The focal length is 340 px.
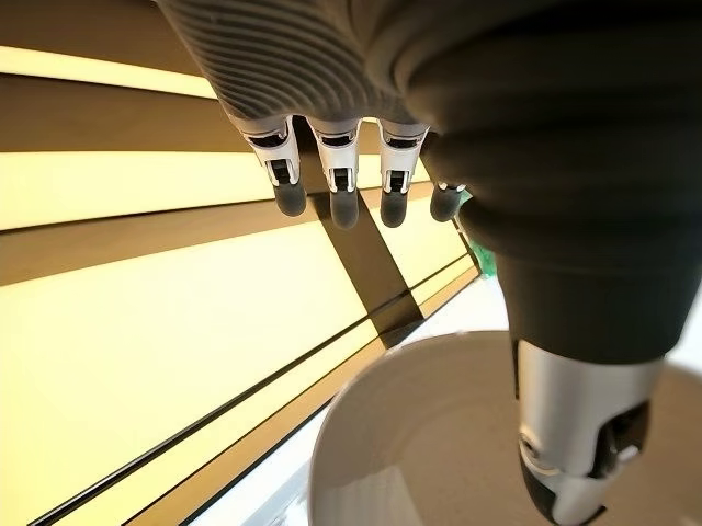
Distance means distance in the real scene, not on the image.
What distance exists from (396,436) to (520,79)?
193 mm

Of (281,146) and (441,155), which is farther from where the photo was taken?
(281,146)

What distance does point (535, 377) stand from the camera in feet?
0.242

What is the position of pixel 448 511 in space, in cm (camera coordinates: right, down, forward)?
(5.0, 12.8, 19.3)

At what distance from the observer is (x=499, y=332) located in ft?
0.563

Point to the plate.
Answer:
(417,439)

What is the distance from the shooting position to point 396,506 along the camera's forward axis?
0.638 feet

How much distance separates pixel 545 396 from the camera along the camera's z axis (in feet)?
0.241

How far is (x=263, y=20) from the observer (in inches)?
2.58

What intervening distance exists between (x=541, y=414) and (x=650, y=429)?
0.142m

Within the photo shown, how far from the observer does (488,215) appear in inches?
2.51

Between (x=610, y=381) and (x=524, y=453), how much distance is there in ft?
0.117

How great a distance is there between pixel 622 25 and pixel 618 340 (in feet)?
0.156

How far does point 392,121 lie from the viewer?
10.7 centimetres

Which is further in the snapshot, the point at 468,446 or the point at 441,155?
the point at 468,446

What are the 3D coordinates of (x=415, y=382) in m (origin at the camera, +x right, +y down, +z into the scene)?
(0.032, 0.056, 0.193)

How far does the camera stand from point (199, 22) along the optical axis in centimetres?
6.8

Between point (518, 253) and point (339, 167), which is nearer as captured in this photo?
point (518, 253)
